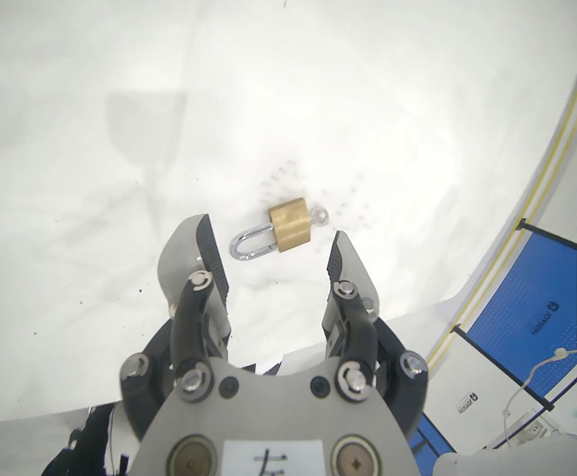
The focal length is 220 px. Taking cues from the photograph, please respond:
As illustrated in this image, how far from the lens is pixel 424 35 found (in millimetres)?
162

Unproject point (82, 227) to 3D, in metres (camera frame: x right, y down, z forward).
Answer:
(-0.138, -0.007, 0.144)

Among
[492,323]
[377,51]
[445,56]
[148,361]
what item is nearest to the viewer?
[148,361]

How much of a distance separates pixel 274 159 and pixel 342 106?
2.70 inches

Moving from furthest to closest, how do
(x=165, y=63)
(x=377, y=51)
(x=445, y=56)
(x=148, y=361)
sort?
(x=445, y=56) > (x=377, y=51) > (x=165, y=63) > (x=148, y=361)

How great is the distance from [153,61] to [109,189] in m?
0.08

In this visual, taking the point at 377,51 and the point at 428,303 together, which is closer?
the point at 377,51

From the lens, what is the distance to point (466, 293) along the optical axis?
2.35 metres

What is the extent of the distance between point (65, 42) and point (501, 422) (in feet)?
13.06

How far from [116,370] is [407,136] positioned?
38.8 cm

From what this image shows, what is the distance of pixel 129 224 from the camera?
0.15 m

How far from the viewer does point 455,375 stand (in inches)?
104.90

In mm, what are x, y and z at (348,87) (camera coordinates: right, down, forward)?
(52, -116, 162)

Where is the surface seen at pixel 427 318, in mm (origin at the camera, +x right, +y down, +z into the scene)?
(1540, 844, 2214)

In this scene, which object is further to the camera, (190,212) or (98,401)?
(98,401)

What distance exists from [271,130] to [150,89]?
7.9cm

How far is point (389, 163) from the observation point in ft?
0.70

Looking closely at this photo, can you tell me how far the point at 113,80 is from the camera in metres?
0.11

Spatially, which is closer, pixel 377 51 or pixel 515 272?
pixel 377 51

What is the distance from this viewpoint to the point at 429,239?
315 millimetres

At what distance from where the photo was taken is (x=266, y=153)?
0.540 ft

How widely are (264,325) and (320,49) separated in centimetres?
28.2

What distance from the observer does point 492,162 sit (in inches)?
11.18
